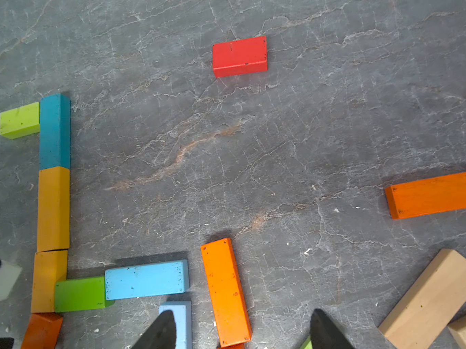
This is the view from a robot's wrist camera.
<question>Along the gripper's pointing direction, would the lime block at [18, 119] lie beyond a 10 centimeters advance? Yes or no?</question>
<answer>Yes.</answer>
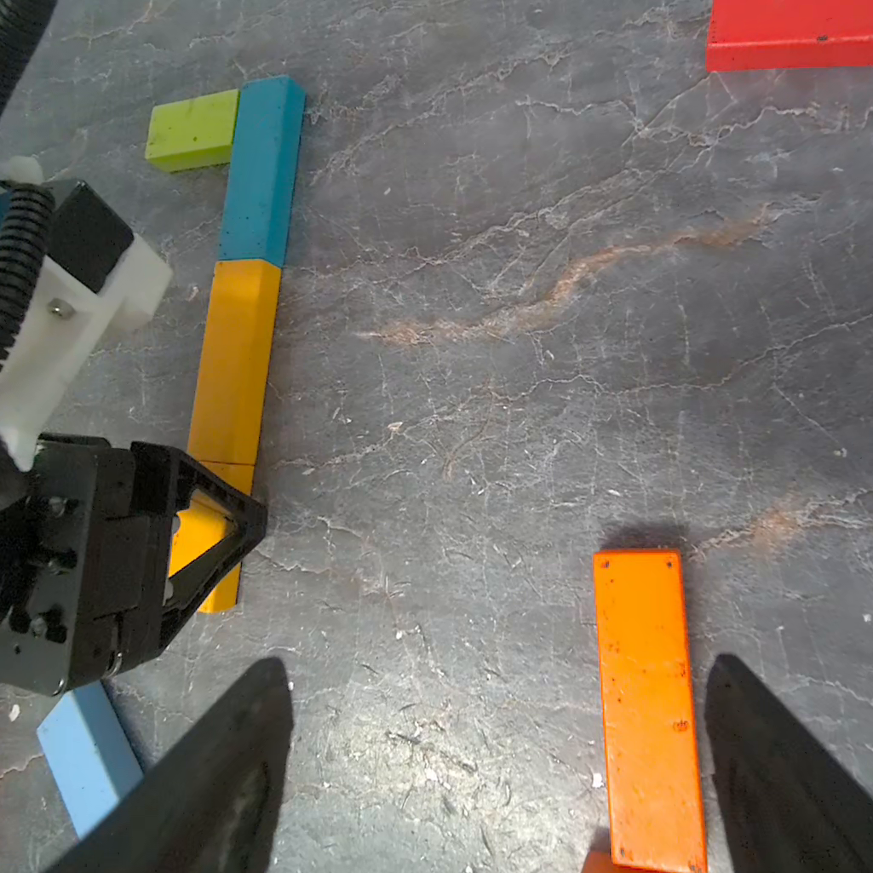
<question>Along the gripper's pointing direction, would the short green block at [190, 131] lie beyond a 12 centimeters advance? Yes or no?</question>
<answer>Yes.</answer>
